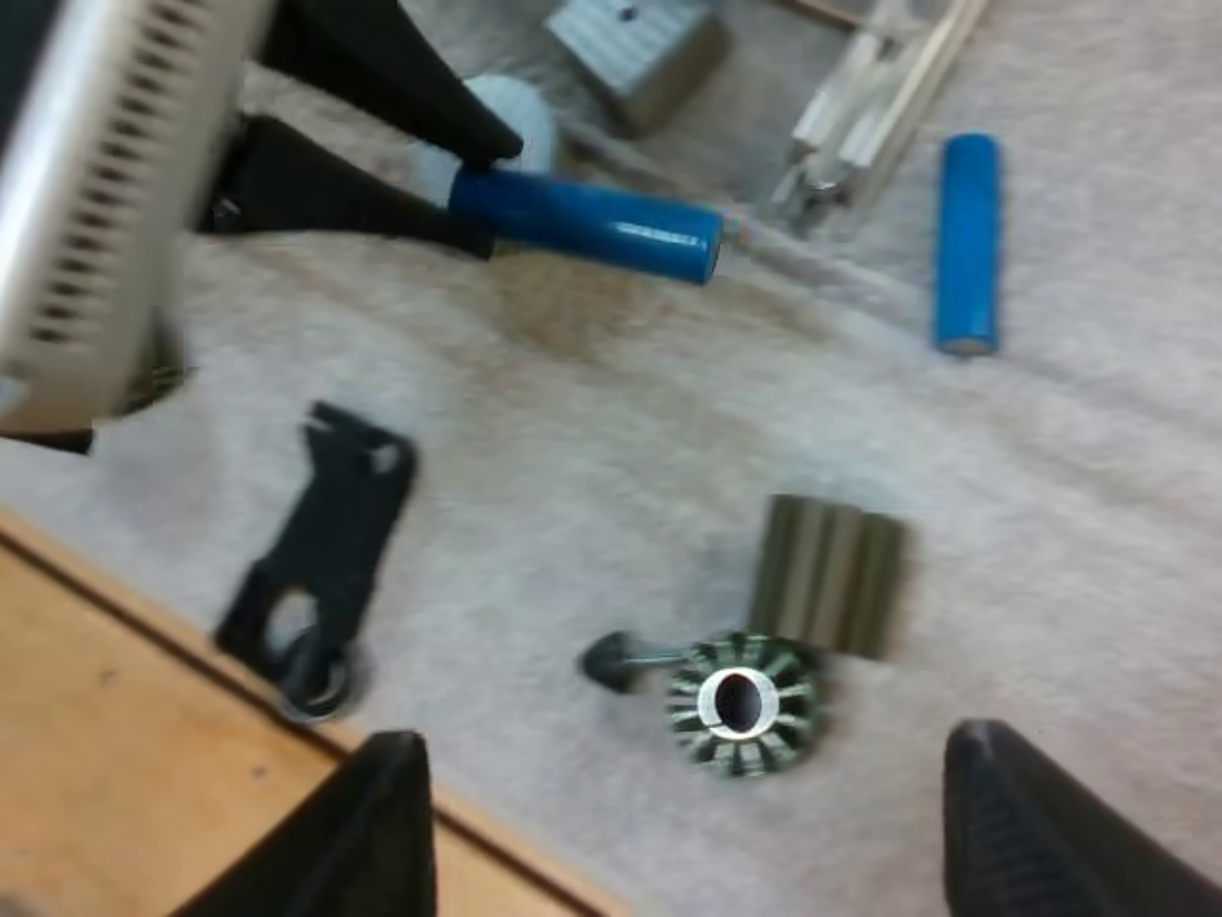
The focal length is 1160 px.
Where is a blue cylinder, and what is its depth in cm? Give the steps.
Pixel: (583, 220)
Opposite edges: (451, 192), (718, 249)
Apparent size = √((718 - 451)² + (249 - 192)²) = 273 px
Physical size ≈ 6.6 cm
Depth = focal length × physical size / apparent size = 1160 × 6.6 / 273 = 28.0 cm
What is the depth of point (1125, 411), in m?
0.337
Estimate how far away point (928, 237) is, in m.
0.362
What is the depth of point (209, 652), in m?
0.402
